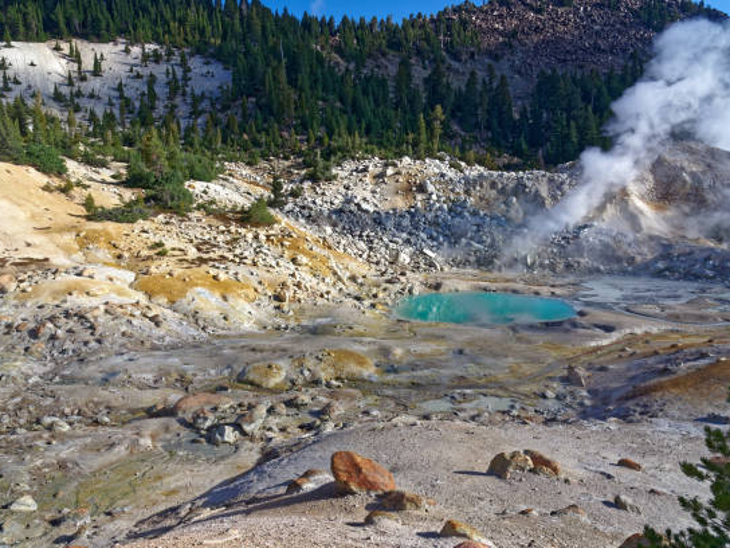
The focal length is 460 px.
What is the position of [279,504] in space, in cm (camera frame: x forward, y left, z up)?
(642, 121, -325)

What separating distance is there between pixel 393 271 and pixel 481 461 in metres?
26.0

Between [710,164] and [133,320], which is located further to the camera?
[710,164]

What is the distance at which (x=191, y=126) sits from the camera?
203ft

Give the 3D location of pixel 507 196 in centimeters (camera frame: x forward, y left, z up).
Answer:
(4484, -1398, 757)

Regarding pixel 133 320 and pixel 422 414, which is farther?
pixel 133 320

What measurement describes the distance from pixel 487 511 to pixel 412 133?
2482 inches

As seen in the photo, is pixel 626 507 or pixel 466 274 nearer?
pixel 626 507

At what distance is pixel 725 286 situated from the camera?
30.4 metres

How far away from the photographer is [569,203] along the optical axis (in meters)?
42.5

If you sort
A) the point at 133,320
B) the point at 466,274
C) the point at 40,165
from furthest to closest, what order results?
1. the point at 466,274
2. the point at 40,165
3. the point at 133,320

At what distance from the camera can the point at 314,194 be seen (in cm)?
4290

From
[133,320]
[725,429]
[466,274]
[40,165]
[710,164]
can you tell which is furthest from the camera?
[710,164]

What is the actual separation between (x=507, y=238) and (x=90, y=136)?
49679 mm

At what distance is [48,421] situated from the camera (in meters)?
11.2

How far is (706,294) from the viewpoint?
91.9 ft

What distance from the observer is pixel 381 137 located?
65603mm

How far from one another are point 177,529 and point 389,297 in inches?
891

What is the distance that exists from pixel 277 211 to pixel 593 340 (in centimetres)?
2734

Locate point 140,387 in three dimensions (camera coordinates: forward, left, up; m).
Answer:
(13.80, 6.86, -3.46)

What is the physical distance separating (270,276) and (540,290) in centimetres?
1738

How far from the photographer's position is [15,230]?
22333 millimetres

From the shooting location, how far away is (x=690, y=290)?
96.5 ft
